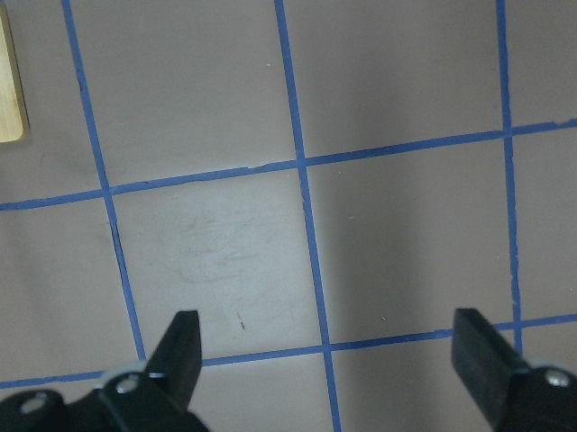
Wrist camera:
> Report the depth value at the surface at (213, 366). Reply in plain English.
Seen from the camera, the surface at (213, 366) lies at a depth of 21.8 inches.
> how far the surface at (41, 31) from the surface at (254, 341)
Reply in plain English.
A straight line from the surface at (41, 31) to the surface at (254, 341) would be 17.8 inches long.
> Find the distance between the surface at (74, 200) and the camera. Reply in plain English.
The estimated depth of the surface at (74, 200) from the camera is 20.5 inches.
